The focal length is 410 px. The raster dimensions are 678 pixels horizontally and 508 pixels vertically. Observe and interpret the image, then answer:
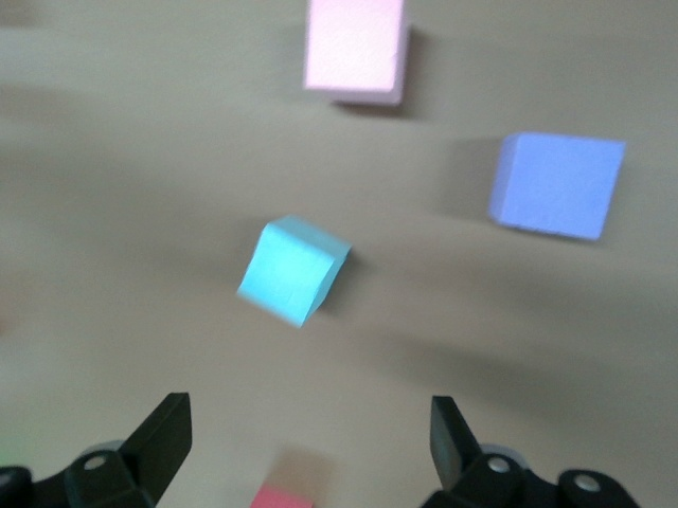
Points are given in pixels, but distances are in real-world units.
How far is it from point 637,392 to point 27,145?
0.620 metres

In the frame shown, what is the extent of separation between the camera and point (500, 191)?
0.942ft

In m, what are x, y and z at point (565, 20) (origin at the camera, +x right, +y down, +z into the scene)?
(0.159, -0.168, 0.289)

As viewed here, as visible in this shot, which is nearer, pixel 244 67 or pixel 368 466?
pixel 244 67

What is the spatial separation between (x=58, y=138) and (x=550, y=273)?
48.2 centimetres

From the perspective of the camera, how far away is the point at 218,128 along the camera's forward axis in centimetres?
37.0

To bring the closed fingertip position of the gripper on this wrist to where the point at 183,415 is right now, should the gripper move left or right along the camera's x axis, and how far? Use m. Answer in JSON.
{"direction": "left", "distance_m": 0.045}

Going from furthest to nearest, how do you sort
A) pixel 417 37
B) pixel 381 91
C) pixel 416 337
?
1. pixel 416 337
2. pixel 417 37
3. pixel 381 91

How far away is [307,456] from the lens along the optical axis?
16.53 inches

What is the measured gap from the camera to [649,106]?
0.288 meters

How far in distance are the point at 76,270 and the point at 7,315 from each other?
127 mm

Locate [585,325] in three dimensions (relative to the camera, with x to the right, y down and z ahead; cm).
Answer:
(19.7, 5.7, 32.9)

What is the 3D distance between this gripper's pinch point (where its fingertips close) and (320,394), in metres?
0.249

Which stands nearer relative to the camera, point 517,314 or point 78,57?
point 517,314

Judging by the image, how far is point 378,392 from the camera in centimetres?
38.5

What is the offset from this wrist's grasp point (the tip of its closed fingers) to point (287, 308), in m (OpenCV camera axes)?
(-0.032, -0.018, 0.159)

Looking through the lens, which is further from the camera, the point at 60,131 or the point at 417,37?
the point at 60,131

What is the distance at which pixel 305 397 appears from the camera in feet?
1.331

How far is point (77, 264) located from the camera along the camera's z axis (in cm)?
44.0

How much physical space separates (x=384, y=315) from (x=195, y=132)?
0.240 m

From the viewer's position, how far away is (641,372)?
0.326 m

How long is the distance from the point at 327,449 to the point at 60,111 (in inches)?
17.01

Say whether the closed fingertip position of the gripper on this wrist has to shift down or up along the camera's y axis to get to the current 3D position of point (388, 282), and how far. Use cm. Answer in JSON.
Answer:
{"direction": "up", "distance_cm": 3.7}

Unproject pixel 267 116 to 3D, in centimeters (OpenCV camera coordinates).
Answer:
(-6.5, -12.1, 35.6)

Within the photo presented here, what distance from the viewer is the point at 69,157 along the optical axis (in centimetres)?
41.5

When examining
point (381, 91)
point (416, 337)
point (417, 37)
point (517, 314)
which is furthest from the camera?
point (416, 337)

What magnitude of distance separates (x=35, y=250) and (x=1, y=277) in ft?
0.219
